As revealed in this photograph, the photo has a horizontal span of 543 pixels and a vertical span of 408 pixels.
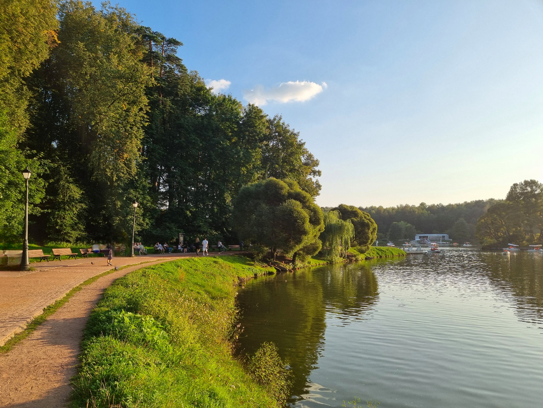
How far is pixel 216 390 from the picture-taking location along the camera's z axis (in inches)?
276

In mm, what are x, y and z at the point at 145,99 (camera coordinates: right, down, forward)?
(-12268, -10190, 35500)

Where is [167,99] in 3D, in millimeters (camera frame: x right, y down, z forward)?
(-12272, -12272, 42938)

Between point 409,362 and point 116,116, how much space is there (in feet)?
104

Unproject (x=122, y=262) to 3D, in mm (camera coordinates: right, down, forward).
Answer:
(-10234, 4034, 25016)

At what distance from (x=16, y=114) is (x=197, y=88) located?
992 inches

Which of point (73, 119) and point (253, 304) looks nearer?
point (253, 304)

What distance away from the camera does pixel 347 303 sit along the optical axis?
21047 mm

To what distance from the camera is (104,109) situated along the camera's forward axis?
33.0 metres

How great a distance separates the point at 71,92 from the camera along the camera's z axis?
33.9 metres

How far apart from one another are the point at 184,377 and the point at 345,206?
2165 inches

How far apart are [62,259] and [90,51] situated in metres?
19.6

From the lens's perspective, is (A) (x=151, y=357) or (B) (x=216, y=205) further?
(B) (x=216, y=205)

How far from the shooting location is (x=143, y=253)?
34375mm

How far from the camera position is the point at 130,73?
3416cm

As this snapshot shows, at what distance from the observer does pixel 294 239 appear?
109 feet

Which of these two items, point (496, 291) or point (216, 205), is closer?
point (496, 291)

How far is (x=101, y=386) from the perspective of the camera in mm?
5496

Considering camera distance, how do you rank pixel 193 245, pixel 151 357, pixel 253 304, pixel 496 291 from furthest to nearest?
pixel 193 245
pixel 496 291
pixel 253 304
pixel 151 357

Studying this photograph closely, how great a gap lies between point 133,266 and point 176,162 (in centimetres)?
2307

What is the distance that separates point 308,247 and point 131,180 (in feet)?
64.3

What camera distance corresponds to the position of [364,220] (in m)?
58.7

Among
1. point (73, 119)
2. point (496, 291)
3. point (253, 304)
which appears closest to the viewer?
point (253, 304)
